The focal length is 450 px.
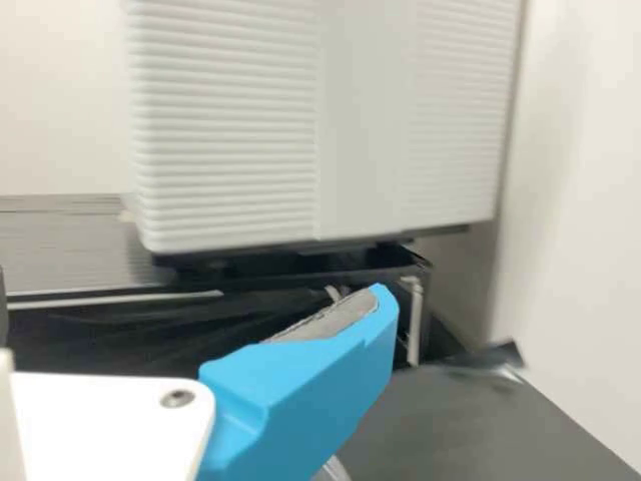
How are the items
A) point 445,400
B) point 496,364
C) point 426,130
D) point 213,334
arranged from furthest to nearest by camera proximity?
point 213,334, point 426,130, point 496,364, point 445,400

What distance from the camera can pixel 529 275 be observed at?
1.377ft

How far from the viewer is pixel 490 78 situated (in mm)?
385

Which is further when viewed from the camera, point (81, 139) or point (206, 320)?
point (81, 139)

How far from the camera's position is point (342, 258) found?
0.447 metres

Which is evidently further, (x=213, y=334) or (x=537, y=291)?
(x=213, y=334)

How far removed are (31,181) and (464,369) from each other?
96.9cm

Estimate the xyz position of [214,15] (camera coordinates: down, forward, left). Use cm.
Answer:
(-14.7, 29.8, 6.9)

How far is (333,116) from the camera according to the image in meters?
0.343

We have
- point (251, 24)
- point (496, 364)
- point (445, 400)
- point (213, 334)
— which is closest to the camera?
point (445, 400)

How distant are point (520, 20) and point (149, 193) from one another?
1.101ft

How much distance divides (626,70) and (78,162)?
94.4 cm

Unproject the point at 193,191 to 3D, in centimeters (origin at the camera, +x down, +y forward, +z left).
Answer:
(-3.4, 32.0, 8.9)

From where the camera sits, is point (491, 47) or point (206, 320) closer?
point (491, 47)

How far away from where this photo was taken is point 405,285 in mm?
430

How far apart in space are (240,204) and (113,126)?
72.9 centimetres

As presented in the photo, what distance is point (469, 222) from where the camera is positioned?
1.423ft

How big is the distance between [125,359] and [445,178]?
476 mm

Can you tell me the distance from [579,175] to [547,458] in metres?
0.254

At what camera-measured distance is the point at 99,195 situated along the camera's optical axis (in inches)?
34.61

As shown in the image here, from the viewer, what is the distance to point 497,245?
1.498ft

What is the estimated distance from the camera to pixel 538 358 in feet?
1.377

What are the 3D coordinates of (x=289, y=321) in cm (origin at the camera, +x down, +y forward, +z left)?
(12.5, 69.1, 4.6)
